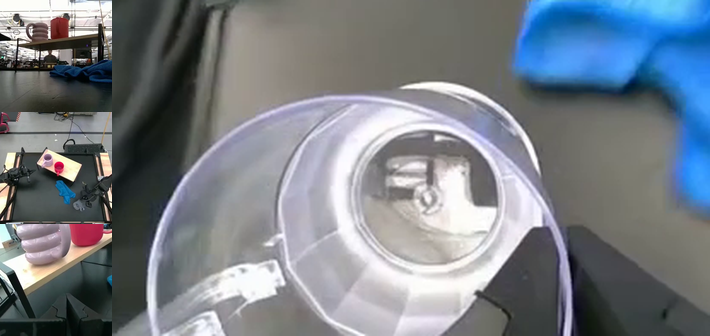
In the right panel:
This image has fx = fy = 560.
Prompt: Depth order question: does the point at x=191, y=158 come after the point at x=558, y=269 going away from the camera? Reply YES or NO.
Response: YES

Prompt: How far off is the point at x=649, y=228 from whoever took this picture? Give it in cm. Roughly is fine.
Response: 19

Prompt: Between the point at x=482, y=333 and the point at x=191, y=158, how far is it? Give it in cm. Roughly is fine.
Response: 27

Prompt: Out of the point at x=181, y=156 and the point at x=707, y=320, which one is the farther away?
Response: point at x=181, y=156

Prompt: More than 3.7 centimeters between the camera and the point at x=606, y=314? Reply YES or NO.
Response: YES

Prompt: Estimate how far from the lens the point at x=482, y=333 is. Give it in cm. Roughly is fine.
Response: 6

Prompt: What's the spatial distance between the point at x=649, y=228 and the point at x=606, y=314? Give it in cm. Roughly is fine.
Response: 14

